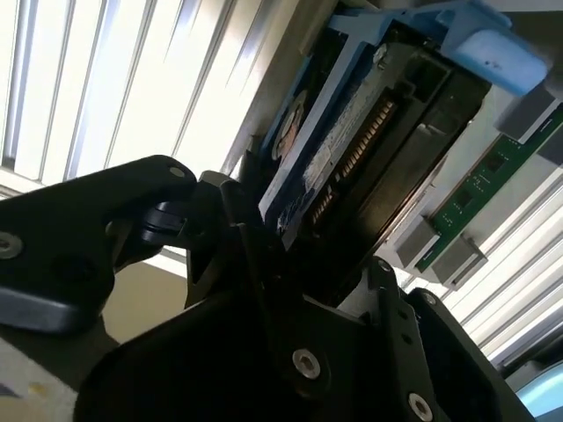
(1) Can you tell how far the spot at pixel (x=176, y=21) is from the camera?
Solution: about 0.197 meters
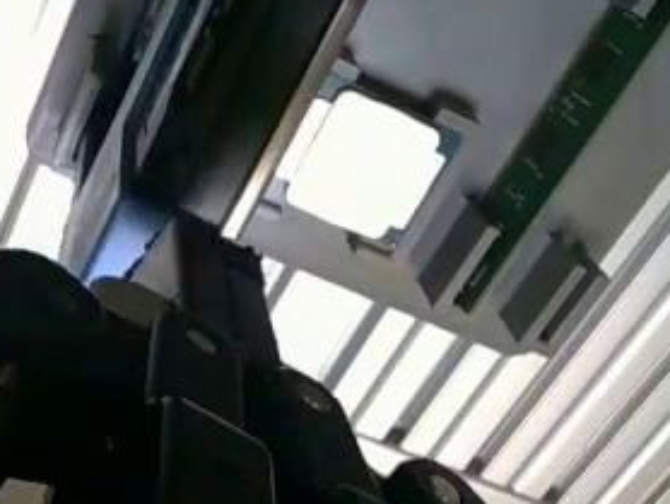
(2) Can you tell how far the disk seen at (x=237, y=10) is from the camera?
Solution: about 0.158 meters
